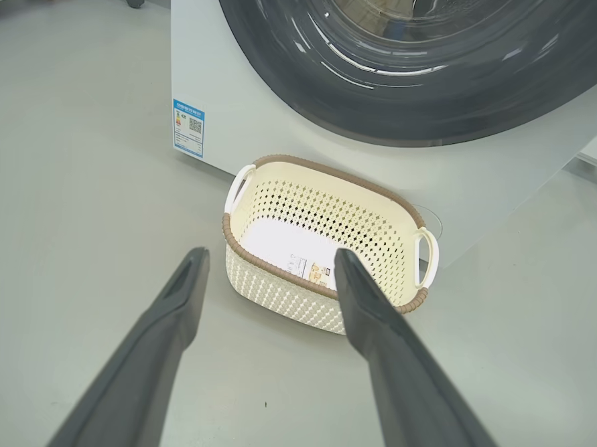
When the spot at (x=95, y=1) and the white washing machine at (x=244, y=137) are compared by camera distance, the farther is the spot at (x=95, y=1).
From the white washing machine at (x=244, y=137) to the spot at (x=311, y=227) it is 0.199 m.
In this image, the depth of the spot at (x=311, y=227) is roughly 0.594 m.
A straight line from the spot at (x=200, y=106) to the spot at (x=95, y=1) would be 0.912 m long.
